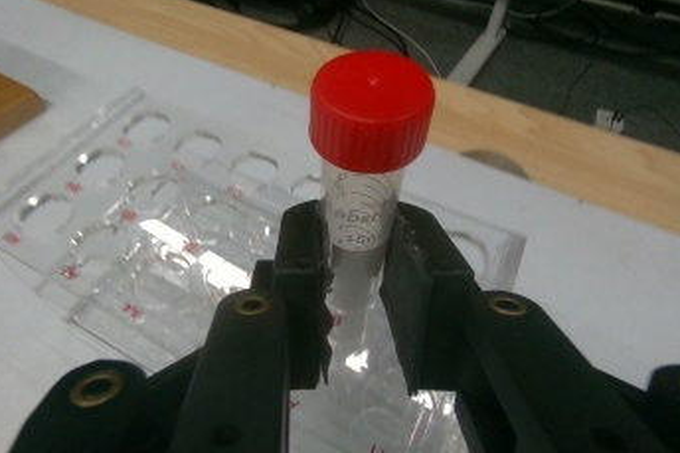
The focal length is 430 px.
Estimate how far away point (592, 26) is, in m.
1.563
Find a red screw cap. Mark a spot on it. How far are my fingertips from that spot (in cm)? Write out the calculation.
Where the fingertips would meet: at (345, 239), depth ≈ 11.2 cm
Red screw cap: at (372, 101), depth ≈ 5.7 cm
Forward = object depth − fingertip depth = 5.7 − 11.2 = -5.5 cm
Right of the fingertips ≈ -0.1 cm
Down from the fingertips ≈ -2.2 cm
Distance = √(forward² + right² + down²) = √((-5.5)² + (-0.1)² + (-2.2)²) = 5.9 cm
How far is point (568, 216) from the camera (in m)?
0.225
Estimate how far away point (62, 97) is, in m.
0.288
